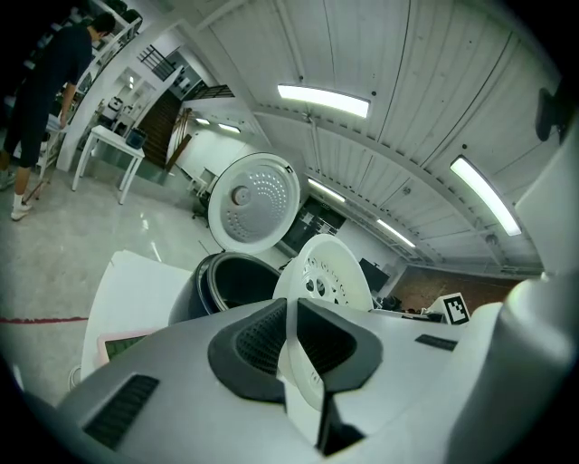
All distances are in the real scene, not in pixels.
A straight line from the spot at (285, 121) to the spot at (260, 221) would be 3.14 metres long.
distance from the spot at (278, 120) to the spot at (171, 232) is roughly 3.04 metres
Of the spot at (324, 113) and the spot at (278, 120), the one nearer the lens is the spot at (324, 113).
